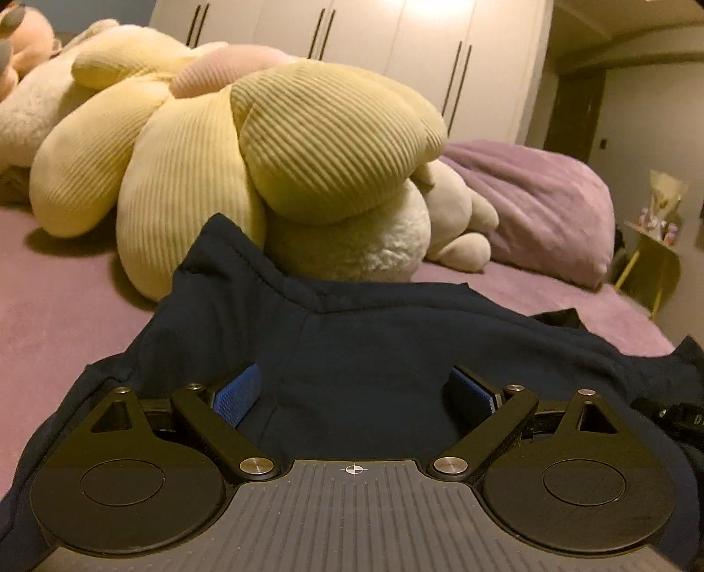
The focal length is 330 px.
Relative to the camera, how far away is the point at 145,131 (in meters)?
0.24

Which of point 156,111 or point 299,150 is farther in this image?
point 156,111

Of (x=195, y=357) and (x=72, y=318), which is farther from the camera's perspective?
(x=72, y=318)

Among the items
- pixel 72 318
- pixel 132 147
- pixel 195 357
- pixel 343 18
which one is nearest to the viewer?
pixel 195 357

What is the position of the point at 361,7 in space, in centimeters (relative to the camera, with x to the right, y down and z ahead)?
(4.8, -161.7, 136.1)

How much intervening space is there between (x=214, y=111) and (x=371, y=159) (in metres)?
0.15

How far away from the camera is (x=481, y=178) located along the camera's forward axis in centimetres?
52.7

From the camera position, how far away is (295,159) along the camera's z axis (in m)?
0.22

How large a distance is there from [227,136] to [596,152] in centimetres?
318.1

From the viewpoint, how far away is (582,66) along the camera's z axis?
2159 millimetres

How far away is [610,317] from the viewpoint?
0.42 meters

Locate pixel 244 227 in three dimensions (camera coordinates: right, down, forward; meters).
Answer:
(-0.083, -0.048, 0.240)

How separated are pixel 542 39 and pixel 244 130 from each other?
7.213 ft

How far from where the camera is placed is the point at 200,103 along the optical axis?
0.24m

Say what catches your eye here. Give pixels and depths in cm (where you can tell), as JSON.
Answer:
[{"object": "purple bed", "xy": [56, 317]}, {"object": "large navy garment", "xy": [374, 335]}, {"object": "big yellow ribbed flower cushion", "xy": [228, 163], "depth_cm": 23.1}]

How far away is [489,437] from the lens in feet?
0.24

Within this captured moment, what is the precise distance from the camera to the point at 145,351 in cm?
11.5

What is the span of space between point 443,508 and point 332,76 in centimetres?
28.6
